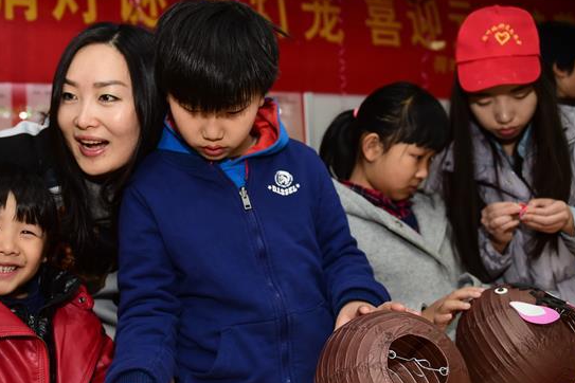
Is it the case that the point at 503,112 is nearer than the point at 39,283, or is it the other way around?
the point at 39,283

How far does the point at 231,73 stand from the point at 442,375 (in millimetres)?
680

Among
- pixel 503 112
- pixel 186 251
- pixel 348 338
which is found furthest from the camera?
pixel 503 112

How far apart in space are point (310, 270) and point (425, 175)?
32.1 inches

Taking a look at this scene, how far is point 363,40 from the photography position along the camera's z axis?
180 inches

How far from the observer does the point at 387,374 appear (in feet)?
3.65

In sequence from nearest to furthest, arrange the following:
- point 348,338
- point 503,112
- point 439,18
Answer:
1. point 348,338
2. point 503,112
3. point 439,18

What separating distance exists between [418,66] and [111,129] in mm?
3663

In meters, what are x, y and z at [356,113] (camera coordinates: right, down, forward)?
(0.24, -0.27, 2.34)

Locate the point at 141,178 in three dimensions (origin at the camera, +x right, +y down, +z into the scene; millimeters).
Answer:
(-335, -30, 1473)

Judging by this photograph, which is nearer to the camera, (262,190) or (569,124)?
(262,190)

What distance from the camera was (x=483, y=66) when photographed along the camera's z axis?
2161 millimetres

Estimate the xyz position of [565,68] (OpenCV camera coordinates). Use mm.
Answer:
(1273, -570, 3176)

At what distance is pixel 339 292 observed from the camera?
57.6 inches

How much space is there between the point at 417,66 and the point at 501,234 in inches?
115

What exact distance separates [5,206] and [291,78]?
9.91 feet

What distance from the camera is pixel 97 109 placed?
57.3 inches

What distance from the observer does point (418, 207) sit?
228 centimetres

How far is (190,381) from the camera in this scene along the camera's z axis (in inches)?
56.3

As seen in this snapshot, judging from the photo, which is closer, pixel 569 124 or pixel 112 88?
pixel 112 88

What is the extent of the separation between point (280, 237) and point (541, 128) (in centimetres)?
119

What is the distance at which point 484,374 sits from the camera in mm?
1422

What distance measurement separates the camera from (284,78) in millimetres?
4231
